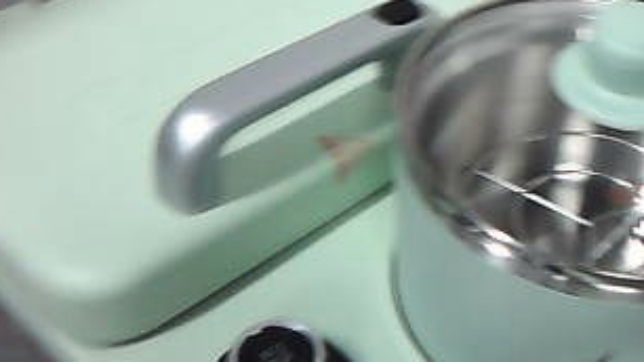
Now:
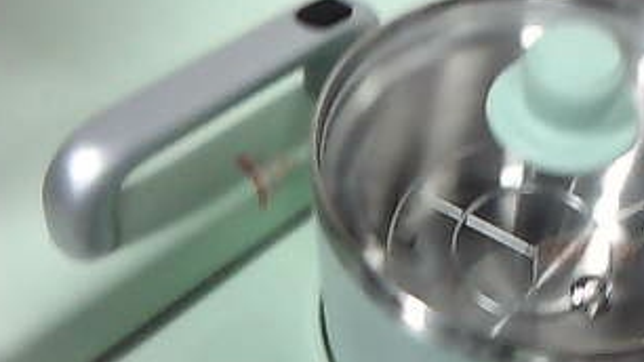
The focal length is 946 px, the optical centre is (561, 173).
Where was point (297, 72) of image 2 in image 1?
[374, 65]
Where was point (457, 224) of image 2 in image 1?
[522, 197]
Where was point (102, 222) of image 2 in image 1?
[204, 180]
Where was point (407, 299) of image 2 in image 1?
[490, 230]
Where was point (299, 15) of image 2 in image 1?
[378, 12]
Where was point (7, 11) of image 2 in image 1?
[110, 14]
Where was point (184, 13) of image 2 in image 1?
[268, 20]
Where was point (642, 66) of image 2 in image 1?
out of view
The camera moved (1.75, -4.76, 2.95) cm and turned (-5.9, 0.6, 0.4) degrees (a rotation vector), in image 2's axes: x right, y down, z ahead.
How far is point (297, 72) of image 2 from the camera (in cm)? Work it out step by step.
Same point in image 1: (374, 65)
Lens distortion: small
Corrected for the turn = (374, 65) rotated by (5.9, -0.6, -0.4) degrees = (359, -34)
Shift in y = -34 - 72 = -106 px
Pixels from centre = -34 - 173 = -207 px
Depth = (focal length × move down - pixels from centre × move ahead) / shift = (946 × (-4.76) - (-207) × 2.95) / (-106) = (-4502.96 - (-610.65)) / (-106) = -3892.31 / (-106) = 36.7 cm
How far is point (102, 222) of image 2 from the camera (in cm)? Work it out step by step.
Same point in image 1: (204, 180)
Lens distortion: small
Corrected for the turn = (204, 180) rotated by (5.9, -0.6, -0.4) degrees = (191, 85)
Shift in y = 85 - 222 = -137 px
Pixels from centre = 85 - 173 = -88 px
Depth = (focal length × move down - pixels from centre × move ahead) / shift = (946 × (-4.76) - (-88) × 2.95) / (-137) = (-4502.96 - (-259.6)) / (-137) = -4243.36 / (-137) = 31.0 cm
